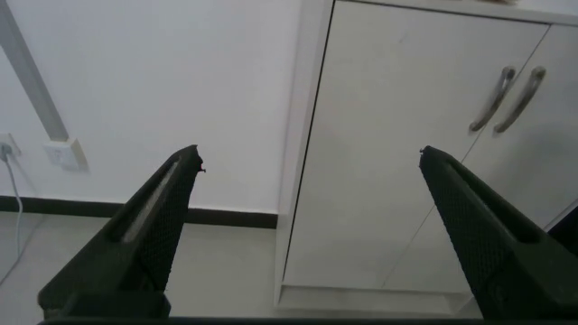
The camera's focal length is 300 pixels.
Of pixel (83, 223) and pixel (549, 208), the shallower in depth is pixel (549, 208).
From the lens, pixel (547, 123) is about 345 mm away.
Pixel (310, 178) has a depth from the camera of 386 mm.
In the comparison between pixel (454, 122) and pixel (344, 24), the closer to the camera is pixel (344, 24).
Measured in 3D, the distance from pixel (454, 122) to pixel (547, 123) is 114 mm.
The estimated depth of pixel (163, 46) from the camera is 502 mm.
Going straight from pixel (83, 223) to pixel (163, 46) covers 511 mm.
